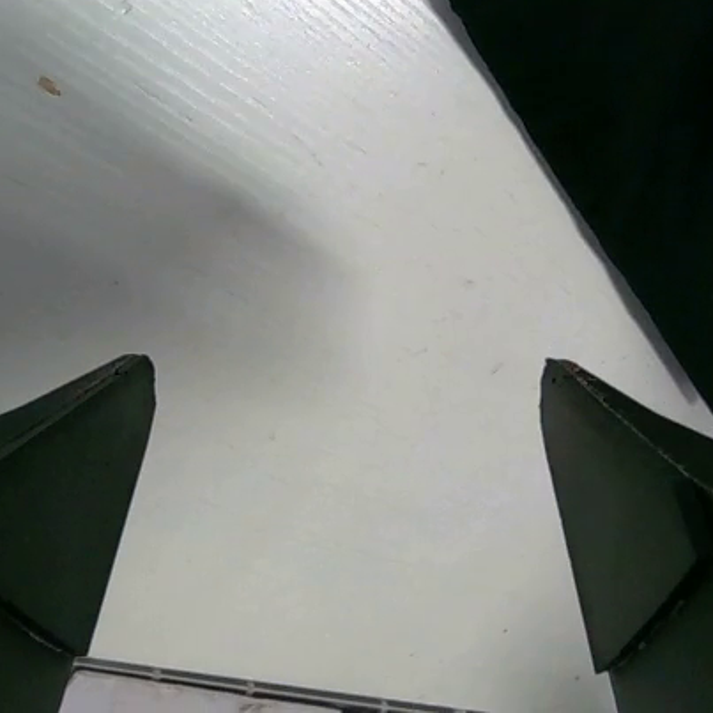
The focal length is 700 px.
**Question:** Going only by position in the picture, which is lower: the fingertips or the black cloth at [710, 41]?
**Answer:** The fingertips are lower in the picture.

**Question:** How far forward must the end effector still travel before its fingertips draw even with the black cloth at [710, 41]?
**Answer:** The black cloth at [710, 41]: 5.7 in.

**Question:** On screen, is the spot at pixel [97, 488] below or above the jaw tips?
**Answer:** In the frame, the spot at pixel [97, 488] is below the jaw tips.

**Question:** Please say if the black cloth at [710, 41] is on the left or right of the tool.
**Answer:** Right, judging by the image.

